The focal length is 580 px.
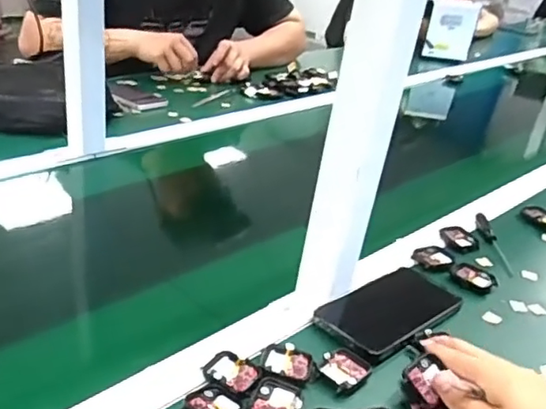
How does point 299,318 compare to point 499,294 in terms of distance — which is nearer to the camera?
point 299,318

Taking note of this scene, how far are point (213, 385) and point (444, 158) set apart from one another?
189.0 centimetres

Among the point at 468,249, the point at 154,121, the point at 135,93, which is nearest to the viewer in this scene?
the point at 468,249

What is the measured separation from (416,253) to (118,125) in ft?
1.78

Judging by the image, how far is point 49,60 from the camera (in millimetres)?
939

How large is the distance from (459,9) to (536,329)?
130.0 cm

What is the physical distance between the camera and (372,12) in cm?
47.6

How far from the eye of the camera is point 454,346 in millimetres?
509

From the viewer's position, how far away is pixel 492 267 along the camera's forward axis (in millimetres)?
711

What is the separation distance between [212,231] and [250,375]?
3.028 ft

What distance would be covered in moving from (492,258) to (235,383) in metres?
0.40

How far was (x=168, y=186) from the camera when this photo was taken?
1.42m

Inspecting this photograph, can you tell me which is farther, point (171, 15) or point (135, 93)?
point (171, 15)

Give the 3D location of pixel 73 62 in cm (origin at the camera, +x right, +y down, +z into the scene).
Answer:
(-26.8, -18.8, 77.8)

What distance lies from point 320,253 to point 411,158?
170.0 cm

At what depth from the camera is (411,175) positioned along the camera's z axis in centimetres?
226.1

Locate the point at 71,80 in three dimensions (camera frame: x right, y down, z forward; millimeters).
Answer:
(-277, -169, 796)

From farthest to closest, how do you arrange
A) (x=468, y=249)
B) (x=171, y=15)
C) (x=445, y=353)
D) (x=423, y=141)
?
(x=423, y=141) > (x=171, y=15) > (x=468, y=249) > (x=445, y=353)

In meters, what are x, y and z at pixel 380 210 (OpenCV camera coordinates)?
(0.438, 0.030, 2.472)

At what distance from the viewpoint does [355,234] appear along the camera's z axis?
1.830 ft

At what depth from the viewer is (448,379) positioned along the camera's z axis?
18.64 inches

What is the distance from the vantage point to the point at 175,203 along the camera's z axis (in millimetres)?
1404

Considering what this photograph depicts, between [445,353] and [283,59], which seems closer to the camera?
[445,353]
